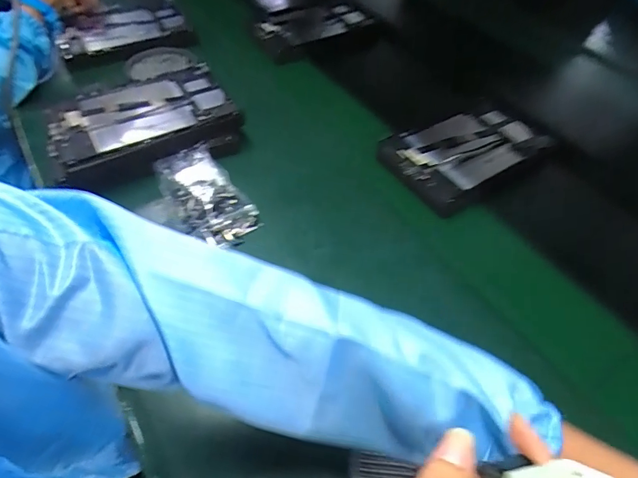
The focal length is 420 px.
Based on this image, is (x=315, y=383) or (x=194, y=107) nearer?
(x=315, y=383)

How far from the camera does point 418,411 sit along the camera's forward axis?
0.799 ft

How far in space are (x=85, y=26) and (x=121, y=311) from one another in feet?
2.70

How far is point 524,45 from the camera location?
1036 millimetres

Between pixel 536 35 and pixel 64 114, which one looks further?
pixel 536 35

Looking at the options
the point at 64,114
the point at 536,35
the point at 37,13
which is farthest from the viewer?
the point at 536,35

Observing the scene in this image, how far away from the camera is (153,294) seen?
0.738ft

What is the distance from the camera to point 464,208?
580mm

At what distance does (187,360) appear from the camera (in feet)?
0.76

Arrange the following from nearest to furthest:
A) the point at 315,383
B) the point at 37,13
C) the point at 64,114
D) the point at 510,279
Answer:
the point at 315,383, the point at 510,279, the point at 64,114, the point at 37,13

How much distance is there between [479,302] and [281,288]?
0.34 meters

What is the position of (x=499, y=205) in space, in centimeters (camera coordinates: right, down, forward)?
(25.9, -4.8, 60.2)

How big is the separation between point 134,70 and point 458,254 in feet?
2.10

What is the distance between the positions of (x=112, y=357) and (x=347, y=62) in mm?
932

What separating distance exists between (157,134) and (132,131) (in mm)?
33

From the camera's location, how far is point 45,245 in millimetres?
217

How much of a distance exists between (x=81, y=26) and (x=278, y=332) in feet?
2.81

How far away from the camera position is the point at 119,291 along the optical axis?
0.22 m

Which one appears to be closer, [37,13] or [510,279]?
[510,279]

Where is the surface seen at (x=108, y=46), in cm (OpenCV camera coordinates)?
(-39.4, -36.0, 78.4)

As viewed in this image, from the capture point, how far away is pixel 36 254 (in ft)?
0.69

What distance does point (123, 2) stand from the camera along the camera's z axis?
0.92 m

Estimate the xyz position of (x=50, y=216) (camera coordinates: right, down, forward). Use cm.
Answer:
(-14.5, -1.2, 22.7)
